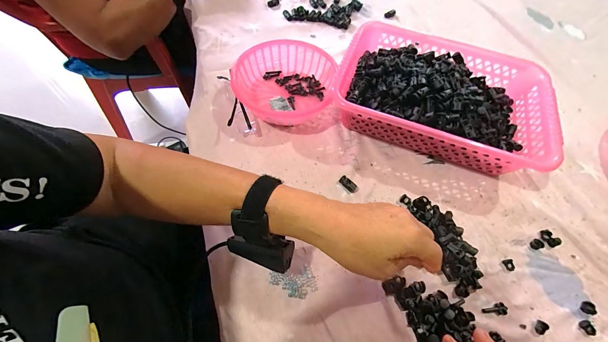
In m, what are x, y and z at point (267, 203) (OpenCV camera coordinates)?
(-0.033, 0.029, 0.238)

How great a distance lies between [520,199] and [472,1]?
540 mm

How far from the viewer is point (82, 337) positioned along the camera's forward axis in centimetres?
20.9

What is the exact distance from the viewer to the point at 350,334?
0.287 meters

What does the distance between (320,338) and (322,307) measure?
29 mm

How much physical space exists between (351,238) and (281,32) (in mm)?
470

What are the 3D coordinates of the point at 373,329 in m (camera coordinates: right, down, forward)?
(0.077, 0.175, 0.289)

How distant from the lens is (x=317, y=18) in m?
0.563

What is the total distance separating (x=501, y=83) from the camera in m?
0.447

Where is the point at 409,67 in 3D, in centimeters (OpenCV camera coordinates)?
(16.0, -15.8, 39.8)

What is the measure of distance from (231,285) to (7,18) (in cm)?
249.7

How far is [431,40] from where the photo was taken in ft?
1.454

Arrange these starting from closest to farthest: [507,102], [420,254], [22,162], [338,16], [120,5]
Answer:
[22,162] → [420,254] → [507,102] → [120,5] → [338,16]

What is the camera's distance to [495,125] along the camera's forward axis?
0.392 metres

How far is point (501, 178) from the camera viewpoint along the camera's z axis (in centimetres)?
39.5

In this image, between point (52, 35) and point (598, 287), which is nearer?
point (598, 287)

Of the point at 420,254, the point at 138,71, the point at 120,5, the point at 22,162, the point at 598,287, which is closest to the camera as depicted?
the point at 22,162

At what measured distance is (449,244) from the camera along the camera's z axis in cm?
32.2

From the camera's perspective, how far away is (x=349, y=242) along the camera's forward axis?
229 millimetres

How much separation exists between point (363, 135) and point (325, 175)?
3.96 inches

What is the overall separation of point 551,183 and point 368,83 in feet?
1.029

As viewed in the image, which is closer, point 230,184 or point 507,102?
point 230,184

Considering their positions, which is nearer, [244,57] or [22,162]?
[22,162]
